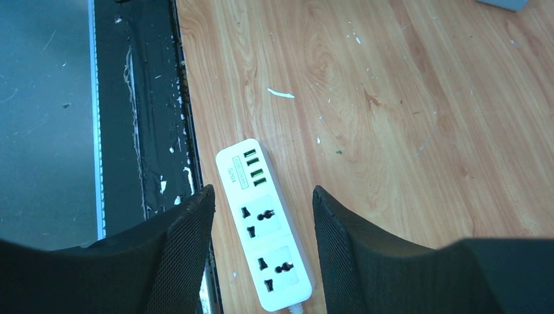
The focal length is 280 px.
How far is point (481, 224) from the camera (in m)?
0.251
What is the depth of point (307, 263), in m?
0.264
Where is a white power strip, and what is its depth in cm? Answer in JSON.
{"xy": [264, 229], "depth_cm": 26.2}
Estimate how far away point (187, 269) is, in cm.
10.1
